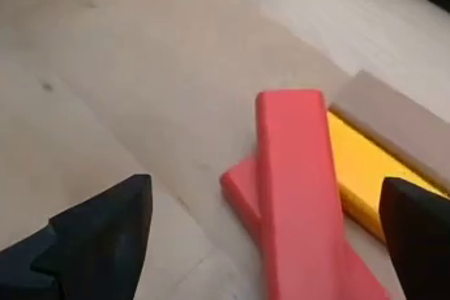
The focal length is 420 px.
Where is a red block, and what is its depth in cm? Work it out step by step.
Pixel: (303, 231)
Endpoints: (261, 210), (339, 204)
Size in pixels = √((339 - 261)² + (210 - 204)²) = 78 px
Actual size ≈ 2.4 cm
Depth = focal length · actual size / size in pixels = 420 · 2.4 / 78 = 12.9 cm
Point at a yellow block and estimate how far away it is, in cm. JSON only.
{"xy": [364, 165], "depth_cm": 15.1}
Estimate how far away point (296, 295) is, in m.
0.12
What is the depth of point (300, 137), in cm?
14.2
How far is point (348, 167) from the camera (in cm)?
15.0
